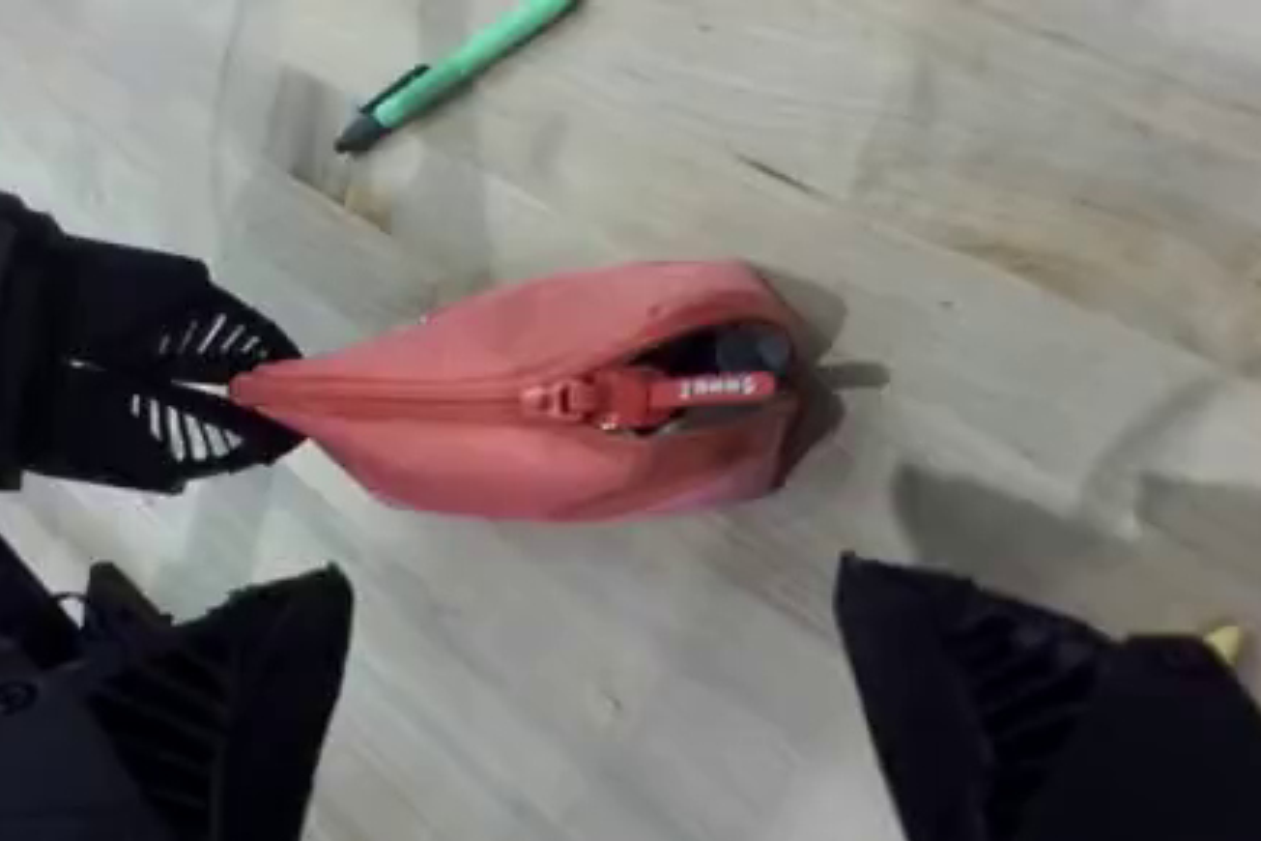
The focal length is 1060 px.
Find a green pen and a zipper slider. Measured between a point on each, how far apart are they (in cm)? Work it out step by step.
Green pen: at (433, 82), depth ≈ 43.5 cm
Zipper slider: at (630, 395), depth ≈ 30.9 cm
Offset across the image ≈ 16.1 cm
Depth offset = 43.5 - 30.9 = 12.6 cm
Distance = sqrt(offset across the image^2 + depth offset^2) = sqrt(16.1^2 + 12.6^2) = 20.4 cm
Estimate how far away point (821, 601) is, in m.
0.36
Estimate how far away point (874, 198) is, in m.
0.33
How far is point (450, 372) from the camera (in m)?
0.35
